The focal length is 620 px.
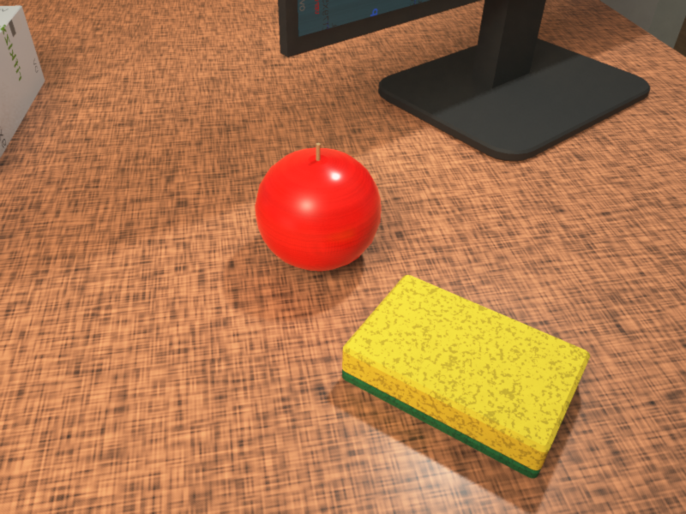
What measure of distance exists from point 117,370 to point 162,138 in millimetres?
241

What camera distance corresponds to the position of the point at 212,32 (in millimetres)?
680

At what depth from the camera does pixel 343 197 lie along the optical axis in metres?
0.340

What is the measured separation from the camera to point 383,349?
305 mm

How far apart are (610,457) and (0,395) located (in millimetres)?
298

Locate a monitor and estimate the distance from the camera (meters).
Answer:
[489, 93], 0.556 meters

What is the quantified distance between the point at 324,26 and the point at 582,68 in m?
0.326

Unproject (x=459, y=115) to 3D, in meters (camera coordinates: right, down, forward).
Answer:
(0.099, -0.120, 0.524)

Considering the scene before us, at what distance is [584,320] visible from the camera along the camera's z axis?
0.356 meters

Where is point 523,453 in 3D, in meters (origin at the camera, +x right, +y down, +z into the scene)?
(0.080, 0.087, 0.272)

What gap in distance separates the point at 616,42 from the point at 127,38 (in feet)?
1.754

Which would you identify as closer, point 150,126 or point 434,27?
point 150,126

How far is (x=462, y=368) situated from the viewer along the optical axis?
296 millimetres

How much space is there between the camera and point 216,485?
27.4 centimetres

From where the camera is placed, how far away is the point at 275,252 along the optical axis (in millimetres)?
362

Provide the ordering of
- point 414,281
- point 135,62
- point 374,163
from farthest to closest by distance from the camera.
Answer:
point 135,62 > point 374,163 > point 414,281

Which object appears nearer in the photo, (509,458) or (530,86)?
(509,458)

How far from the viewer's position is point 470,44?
668 mm
